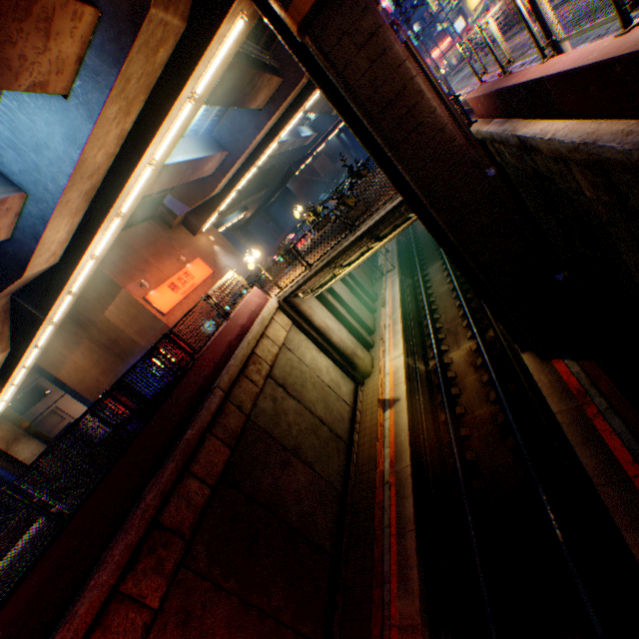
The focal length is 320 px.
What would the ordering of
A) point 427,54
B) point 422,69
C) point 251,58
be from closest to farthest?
1. point 422,69
2. point 251,58
3. point 427,54

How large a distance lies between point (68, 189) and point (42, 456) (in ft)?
23.4

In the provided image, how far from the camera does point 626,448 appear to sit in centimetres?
686

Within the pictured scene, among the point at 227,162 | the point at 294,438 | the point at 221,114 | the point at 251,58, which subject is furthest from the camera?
the point at 227,162

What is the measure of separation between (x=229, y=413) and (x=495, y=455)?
27.6 feet

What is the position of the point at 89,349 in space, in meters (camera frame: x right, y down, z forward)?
(-16.05, 2.12, 22.28)

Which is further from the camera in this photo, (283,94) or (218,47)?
(283,94)

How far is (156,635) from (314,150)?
54.9 m

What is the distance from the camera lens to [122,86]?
7555 mm

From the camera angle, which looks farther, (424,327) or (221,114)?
(221,114)

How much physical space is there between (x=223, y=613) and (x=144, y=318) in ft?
55.3

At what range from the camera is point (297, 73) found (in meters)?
18.0

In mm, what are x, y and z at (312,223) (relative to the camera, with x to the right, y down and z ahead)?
(-517, -6658, 22078)

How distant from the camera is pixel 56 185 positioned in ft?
29.2

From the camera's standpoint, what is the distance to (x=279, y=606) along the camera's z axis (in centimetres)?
782

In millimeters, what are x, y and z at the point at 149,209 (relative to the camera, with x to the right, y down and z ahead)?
(-12812, -8304, 24047)

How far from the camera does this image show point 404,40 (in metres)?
7.56

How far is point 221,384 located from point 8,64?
8340 mm

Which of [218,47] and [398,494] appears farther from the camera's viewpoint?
[398,494]

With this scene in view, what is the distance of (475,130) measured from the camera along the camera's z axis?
9383mm

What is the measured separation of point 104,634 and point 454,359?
13845 mm

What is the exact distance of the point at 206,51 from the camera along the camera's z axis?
311 inches

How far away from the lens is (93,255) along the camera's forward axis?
12281 millimetres
